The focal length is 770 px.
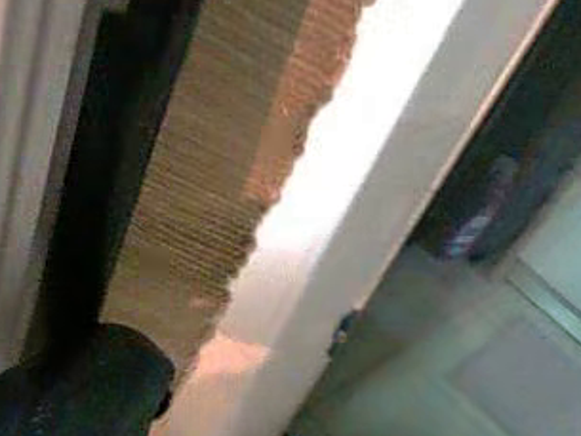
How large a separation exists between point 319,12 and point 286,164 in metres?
0.02

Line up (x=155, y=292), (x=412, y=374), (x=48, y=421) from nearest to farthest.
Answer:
1. (x=48, y=421)
2. (x=155, y=292)
3. (x=412, y=374)

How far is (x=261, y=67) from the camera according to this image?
0.312 ft

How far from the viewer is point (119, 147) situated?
3.53 inches

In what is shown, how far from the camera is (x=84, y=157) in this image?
0.09 meters

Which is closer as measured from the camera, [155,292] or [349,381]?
[155,292]

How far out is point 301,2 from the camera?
3.62 inches

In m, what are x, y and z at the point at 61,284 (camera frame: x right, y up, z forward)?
(-0.027, -0.008, 0.094)

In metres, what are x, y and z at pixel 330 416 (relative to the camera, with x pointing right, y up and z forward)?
(0.053, -0.262, 0.996)

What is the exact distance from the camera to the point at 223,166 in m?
0.10

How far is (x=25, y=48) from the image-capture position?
74mm

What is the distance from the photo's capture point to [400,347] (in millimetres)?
935

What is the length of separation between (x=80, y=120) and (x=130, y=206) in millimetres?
16

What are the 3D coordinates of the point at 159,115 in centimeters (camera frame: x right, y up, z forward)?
(-1.5, 1.2, 9.3)

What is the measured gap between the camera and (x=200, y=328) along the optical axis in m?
0.12

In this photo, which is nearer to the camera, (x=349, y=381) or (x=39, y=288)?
(x=39, y=288)

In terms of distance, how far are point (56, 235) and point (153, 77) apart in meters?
0.02

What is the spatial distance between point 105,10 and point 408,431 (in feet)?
3.00

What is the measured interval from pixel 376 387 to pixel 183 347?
874 millimetres

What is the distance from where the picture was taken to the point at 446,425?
2.967 feet

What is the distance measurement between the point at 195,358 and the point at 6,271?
0.127 feet

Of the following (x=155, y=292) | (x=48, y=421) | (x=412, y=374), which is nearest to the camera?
(x=48, y=421)

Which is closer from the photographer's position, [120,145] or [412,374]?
[120,145]
